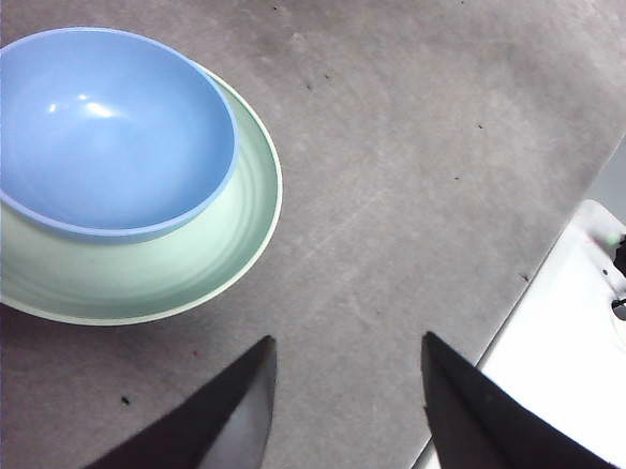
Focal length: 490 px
- To get the tool pointing straight at the blue bowl at (108, 130), which way do I go and by how much?
[A] left 14.7 centimetres; down 2.5 centimetres
[B] right 14.7 centimetres; up 2.5 centimetres
[C] left 14.7 centimetres; up 2.5 centimetres
[D] right 14.7 centimetres; down 2.5 centimetres
- C
- Looking down the gripper's axis, how far ahead of the tips is the blue bowl at (108, 130)?
[A] 6.8 centimetres
[B] 11.5 centimetres
[C] 19.2 centimetres
[D] 4.1 centimetres
- C
